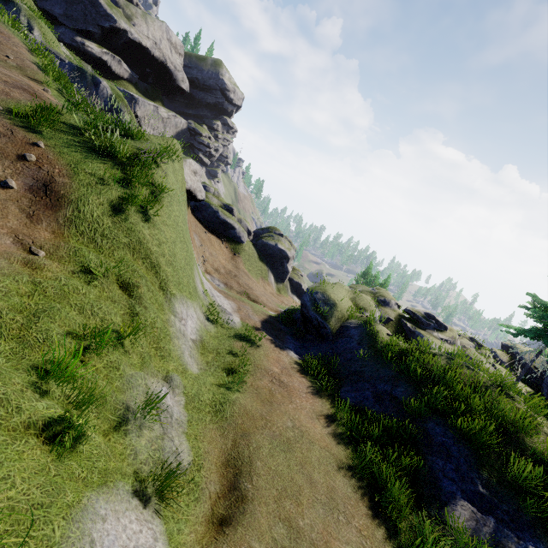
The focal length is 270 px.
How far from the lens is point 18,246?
567cm

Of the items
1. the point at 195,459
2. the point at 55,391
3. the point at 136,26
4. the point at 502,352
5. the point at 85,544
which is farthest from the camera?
the point at 136,26

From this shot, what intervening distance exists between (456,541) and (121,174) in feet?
43.8

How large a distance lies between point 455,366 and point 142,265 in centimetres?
1212

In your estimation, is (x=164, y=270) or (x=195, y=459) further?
(x=164, y=270)

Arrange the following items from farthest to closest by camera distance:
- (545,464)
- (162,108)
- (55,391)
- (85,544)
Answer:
(162,108), (545,464), (55,391), (85,544)

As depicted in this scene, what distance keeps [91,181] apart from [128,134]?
5.05m

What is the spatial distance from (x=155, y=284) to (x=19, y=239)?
342 centimetres

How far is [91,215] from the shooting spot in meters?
7.21

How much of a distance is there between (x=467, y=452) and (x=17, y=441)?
10493 mm

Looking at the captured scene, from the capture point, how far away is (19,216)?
607 cm

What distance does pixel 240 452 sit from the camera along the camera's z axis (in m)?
6.85

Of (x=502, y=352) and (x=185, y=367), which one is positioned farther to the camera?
(x=502, y=352)

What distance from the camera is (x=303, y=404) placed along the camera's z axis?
9.70 m

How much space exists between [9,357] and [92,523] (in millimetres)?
2659

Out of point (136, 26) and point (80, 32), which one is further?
point (136, 26)

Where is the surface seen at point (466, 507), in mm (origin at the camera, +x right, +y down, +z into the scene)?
(4815, 5845, 6863)

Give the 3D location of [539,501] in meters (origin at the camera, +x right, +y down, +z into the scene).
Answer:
(6.67, 5.71, 6.88)

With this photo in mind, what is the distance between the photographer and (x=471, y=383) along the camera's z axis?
10320mm

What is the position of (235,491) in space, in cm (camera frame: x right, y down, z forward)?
(-84, 472, 594)

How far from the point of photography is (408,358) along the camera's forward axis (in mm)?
11125

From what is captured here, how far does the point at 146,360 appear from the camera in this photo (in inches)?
268

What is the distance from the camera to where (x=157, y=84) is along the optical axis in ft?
179
